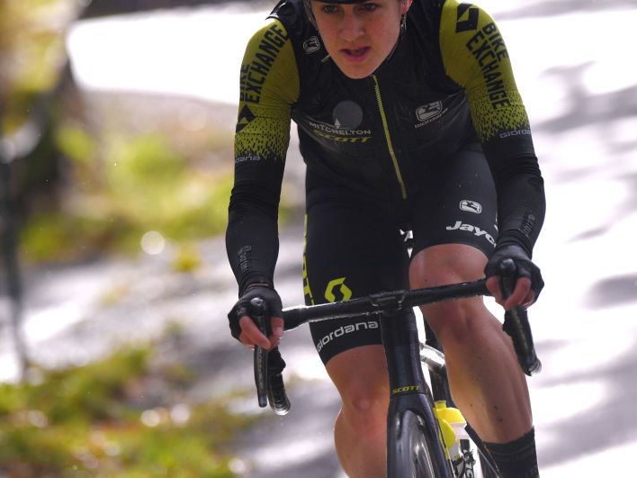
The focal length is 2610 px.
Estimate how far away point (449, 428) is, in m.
7.465
